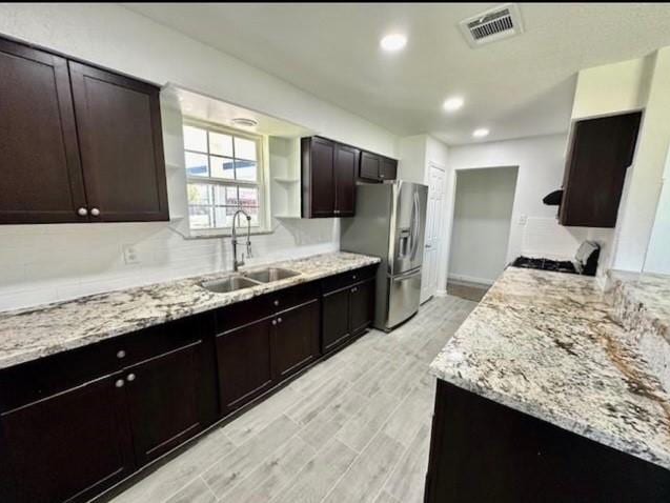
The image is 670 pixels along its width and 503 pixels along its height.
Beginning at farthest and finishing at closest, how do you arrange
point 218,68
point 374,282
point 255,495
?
point 374,282 → point 218,68 → point 255,495

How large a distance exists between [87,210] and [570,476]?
2.30 m

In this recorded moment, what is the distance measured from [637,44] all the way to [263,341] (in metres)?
3.03

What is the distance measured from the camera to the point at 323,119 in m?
2.86

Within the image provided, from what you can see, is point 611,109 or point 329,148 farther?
point 329,148

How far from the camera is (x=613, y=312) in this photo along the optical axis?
1.60m

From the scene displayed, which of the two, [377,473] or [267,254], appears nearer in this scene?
[377,473]

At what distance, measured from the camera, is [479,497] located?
111 centimetres

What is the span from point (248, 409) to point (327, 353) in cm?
87

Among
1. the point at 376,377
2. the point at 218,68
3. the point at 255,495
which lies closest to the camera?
the point at 255,495

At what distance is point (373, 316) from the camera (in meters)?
3.40

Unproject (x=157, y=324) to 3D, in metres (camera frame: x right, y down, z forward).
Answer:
(-0.92, 0.38, 1.50)

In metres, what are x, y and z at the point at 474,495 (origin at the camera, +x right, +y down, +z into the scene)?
(0.53, 0.93, 1.11)

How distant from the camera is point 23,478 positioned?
1.24m

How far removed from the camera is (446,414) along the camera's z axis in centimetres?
113

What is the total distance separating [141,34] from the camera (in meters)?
1.67

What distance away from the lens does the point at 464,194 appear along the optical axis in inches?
222

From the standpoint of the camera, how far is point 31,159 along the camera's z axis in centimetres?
133

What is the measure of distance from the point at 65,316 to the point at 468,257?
5.83 meters

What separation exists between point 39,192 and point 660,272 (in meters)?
3.43

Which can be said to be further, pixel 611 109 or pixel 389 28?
pixel 611 109

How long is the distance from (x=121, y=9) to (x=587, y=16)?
249 centimetres

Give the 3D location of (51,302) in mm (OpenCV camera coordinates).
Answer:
(-1573, 282, 1619)
